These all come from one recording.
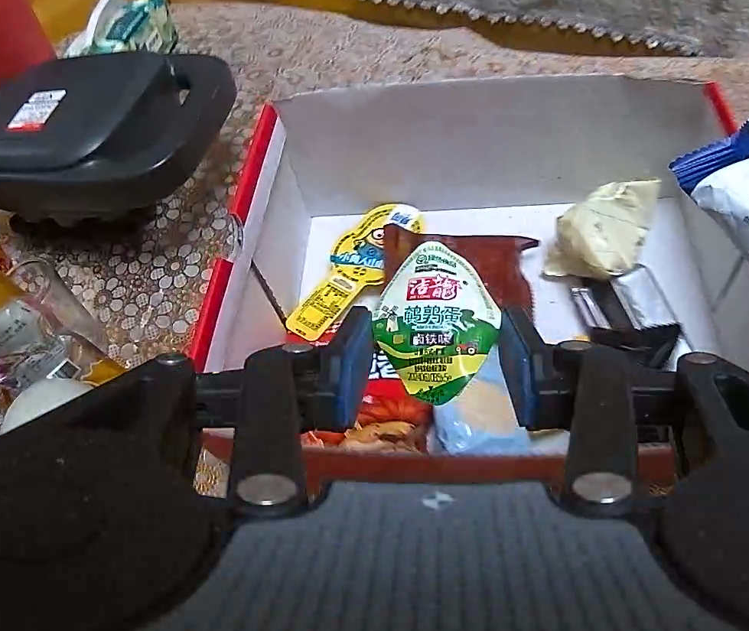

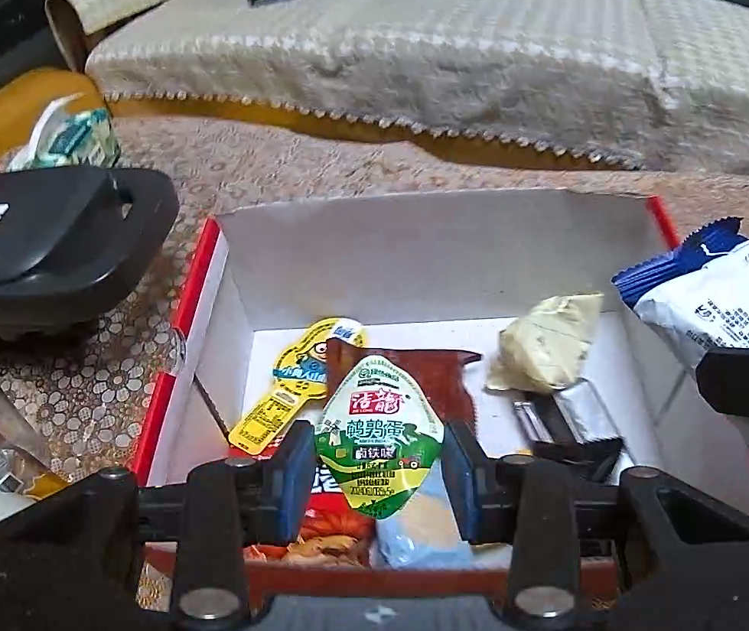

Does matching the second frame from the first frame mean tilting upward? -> yes
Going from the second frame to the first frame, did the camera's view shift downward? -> yes
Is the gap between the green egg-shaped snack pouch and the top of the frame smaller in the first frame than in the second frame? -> yes
